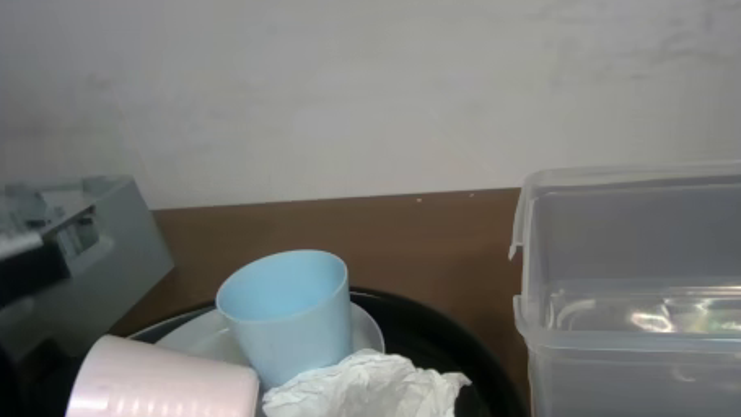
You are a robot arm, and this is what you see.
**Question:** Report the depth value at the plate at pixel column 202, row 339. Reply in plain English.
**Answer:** The plate at pixel column 202, row 339 appears at a camera distance of 40.7 centimetres.

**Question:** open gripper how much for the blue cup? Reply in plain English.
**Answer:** To fit around the blue cup, the fingers should spread 6.9 centimetres.

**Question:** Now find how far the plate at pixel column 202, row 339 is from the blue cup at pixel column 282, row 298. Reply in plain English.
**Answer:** The 3D distance between the blue cup at pixel column 282, row 298 and the plate at pixel column 202, row 339 comes to 10.6 centimetres.

